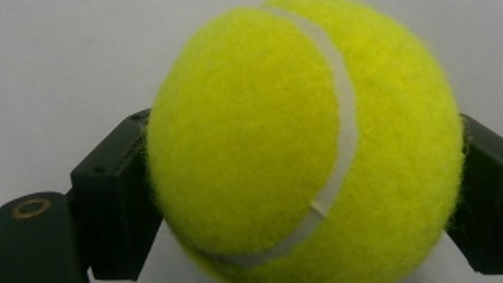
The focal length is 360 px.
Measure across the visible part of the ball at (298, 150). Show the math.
True size ≈ 6.4 cm
Endpoints: (147, 150), (461, 150)
Size in the image = 461 − 147 = 314 px
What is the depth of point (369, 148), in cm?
6.0
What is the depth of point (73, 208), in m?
0.070
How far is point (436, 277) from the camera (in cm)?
11.7
